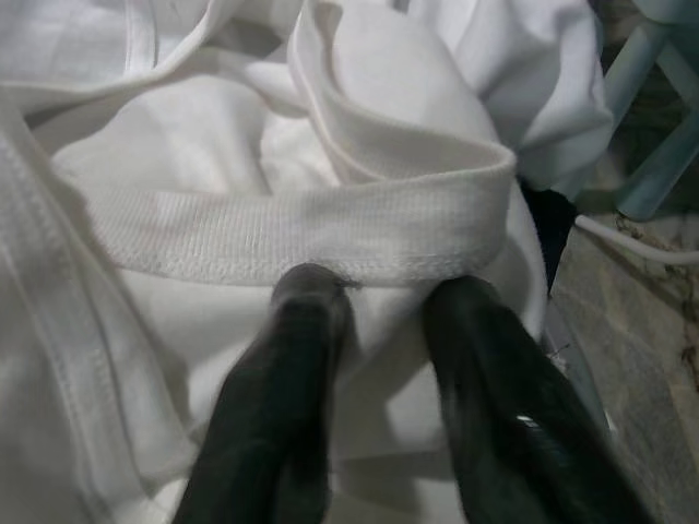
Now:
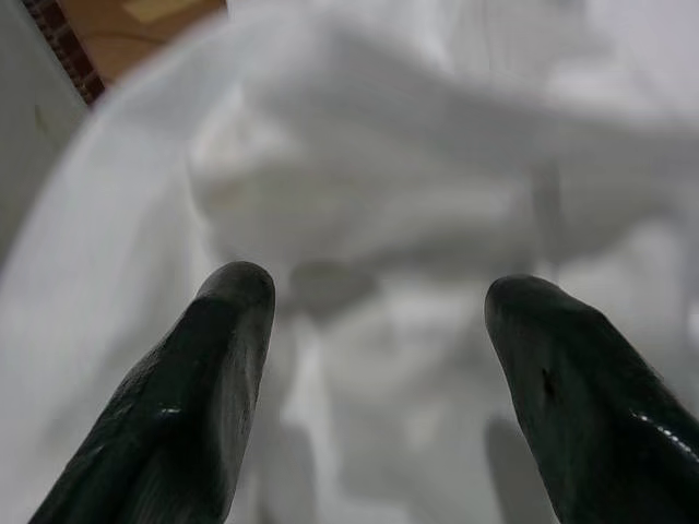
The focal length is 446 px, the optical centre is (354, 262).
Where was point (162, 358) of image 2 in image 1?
on the gripper
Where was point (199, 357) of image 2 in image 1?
on the gripper
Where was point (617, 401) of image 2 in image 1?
on the gripper
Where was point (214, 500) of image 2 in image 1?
on the gripper
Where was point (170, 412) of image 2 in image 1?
on the gripper
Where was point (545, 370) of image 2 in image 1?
on the gripper
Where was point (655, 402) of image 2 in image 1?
on the gripper
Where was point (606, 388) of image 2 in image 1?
on the gripper
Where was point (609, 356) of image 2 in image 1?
on the gripper
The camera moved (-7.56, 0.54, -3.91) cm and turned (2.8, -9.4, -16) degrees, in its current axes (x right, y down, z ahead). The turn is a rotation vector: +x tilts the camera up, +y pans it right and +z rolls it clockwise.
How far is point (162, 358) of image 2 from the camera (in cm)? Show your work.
In image 1: it moves with the camera, so can't triangulate
Estimated depth ≈ 6.3 cm
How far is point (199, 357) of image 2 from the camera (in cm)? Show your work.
In image 1: it moves with the camera, so can't triangulate
Estimated depth ≈ 6.4 cm
